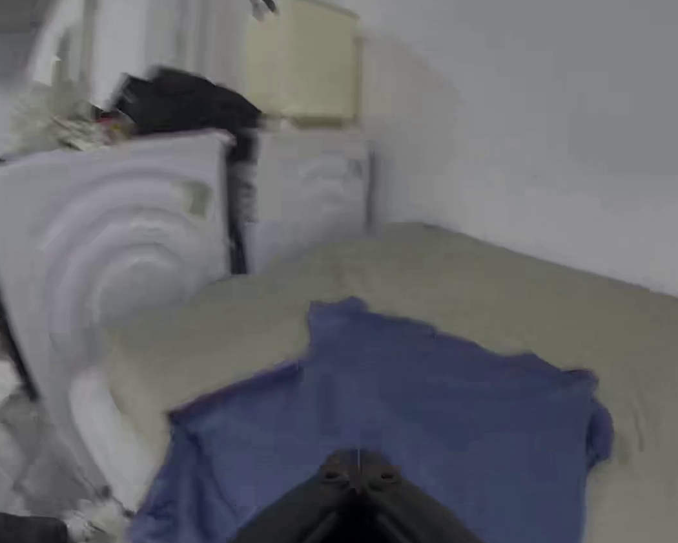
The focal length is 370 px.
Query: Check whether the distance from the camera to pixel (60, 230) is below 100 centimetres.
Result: Yes.
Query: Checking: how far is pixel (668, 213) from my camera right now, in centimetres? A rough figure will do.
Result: 82 centimetres.
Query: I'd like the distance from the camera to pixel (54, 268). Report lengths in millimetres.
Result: 576 millimetres.
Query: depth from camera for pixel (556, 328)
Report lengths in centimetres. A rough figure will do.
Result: 52 centimetres.
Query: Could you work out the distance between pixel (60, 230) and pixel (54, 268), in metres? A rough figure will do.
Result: 0.07 metres.
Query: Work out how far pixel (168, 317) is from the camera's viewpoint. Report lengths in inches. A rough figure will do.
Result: 21 inches.
